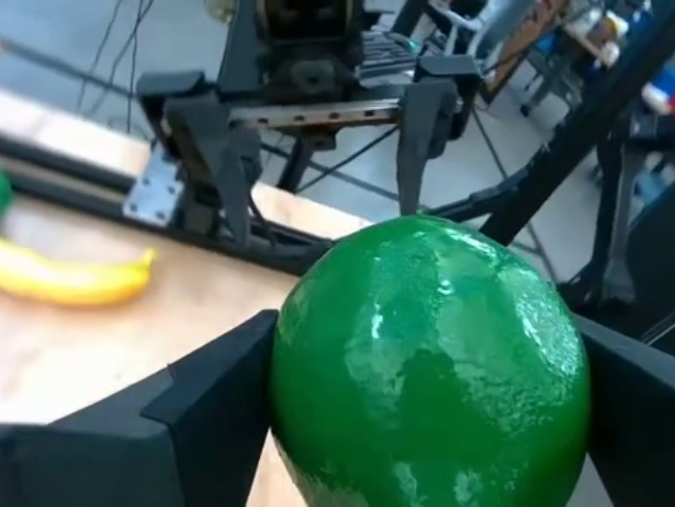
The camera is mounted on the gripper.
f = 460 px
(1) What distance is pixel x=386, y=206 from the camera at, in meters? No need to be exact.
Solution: Approx. 2.6 m.
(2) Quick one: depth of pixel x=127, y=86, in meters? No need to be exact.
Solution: Approx. 2.2 m.
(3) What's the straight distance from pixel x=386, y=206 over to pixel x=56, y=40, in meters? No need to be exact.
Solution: Approx. 1.8 m.
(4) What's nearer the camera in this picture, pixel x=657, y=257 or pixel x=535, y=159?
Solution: Pixel x=535, y=159.
